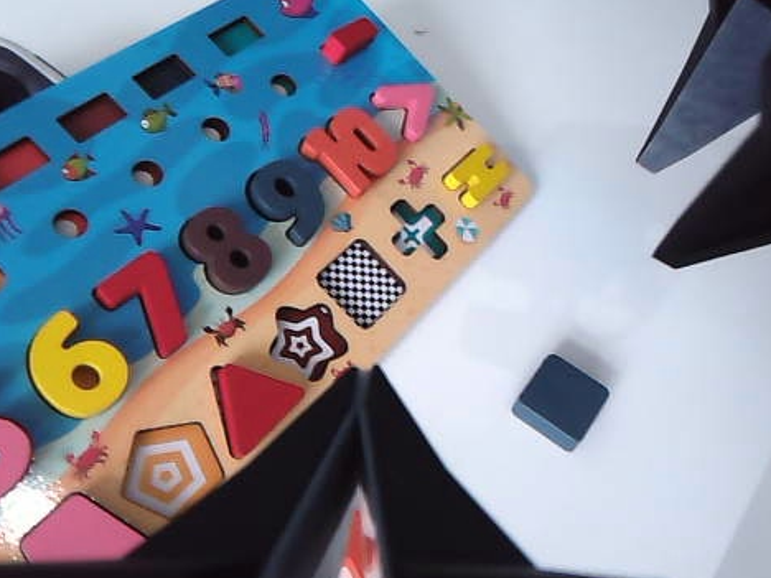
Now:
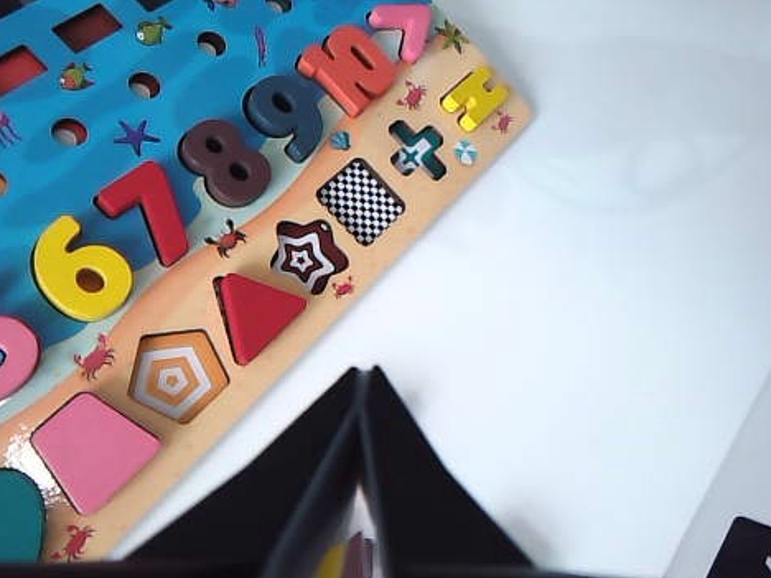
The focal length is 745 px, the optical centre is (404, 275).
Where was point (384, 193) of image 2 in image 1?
[385, 273]
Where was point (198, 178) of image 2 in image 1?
[198, 266]
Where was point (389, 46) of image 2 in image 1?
[392, 126]
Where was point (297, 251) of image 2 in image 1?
[296, 336]
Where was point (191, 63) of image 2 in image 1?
[195, 149]
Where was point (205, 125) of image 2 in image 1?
[206, 213]
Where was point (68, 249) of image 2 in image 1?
[65, 345]
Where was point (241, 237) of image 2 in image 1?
[240, 325]
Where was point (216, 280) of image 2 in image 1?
[214, 370]
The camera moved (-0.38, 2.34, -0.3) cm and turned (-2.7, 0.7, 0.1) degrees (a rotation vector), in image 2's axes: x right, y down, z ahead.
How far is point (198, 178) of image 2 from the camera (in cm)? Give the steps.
In image 1: (198, 266)
Lens distortion: small
Without the rotation = (198, 266) rotated by (2.7, -0.7, -0.1) degrees = (188, 231)
Parallax in y = 231 - 178 = 53 px
Pixels from centre = 231 - 275 = -44 px
Depth = (focal length * move down - pixels from centre * move ahead) / parallax = (745 * 2.34 - (-44) * (-0.3)) / 53 = (1743.3 - 13.2) / 53 = 1730.1 / 53 = 32.6 cm
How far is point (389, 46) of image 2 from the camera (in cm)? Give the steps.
In image 1: (392, 126)
Lens distortion: small
Without the rotation = (392, 126) rotated by (2.7, -0.7, -0.1) degrees = (382, 89)
Parallax in y = 89 - 46 = 43 px
Pixels from centre = 89 - 275 = -186 px
Depth = (focal length * move down - pixels from centre * move ahead) / parallax = (745 * 2.34 - (-186) * (-0.3)) / 43 = (1743.3 - 55.8) / 43 = 1687.5 / 43 = 39.2 cm
